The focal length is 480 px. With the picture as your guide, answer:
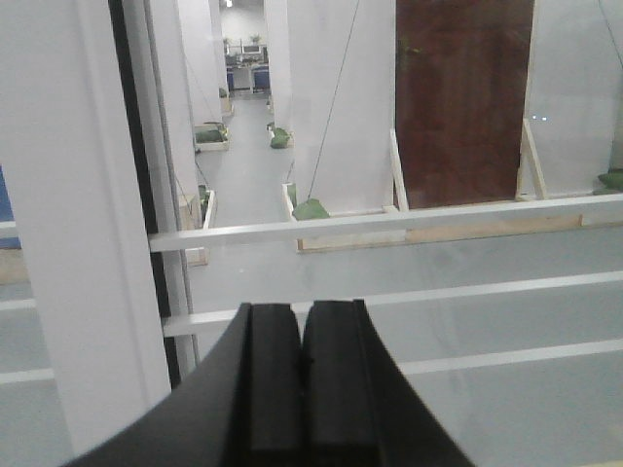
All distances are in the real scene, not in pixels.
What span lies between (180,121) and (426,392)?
295 mm

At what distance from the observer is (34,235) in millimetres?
317

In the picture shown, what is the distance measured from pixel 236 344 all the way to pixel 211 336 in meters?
0.276

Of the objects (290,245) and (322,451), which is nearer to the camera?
(322,451)

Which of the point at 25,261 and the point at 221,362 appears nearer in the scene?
the point at 221,362

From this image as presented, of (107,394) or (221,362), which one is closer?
(221,362)

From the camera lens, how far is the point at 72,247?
0.320 metres

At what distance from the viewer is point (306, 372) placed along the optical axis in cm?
9.0

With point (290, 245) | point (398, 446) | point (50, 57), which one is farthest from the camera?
point (290, 245)

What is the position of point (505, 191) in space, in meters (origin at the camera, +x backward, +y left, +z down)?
(-0.379, -0.159, -0.017)

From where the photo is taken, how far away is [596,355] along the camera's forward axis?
405mm

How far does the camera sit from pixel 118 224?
31.5 centimetres

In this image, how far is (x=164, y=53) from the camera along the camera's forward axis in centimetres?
32.1

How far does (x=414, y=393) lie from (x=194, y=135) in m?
0.309

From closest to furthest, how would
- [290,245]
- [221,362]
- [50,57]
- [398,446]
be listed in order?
[398,446] < [221,362] < [50,57] < [290,245]

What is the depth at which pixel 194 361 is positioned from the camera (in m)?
0.422

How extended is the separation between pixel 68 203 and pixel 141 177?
48 mm

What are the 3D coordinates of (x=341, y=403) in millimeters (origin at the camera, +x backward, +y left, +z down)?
(-81, -7, 32)

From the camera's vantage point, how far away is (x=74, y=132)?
11.65 inches

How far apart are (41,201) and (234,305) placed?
145 millimetres

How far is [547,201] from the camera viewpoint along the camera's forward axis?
0.359 metres

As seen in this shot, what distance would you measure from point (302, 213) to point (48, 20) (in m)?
0.199

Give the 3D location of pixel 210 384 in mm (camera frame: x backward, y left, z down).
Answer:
(-86, 16, 31)
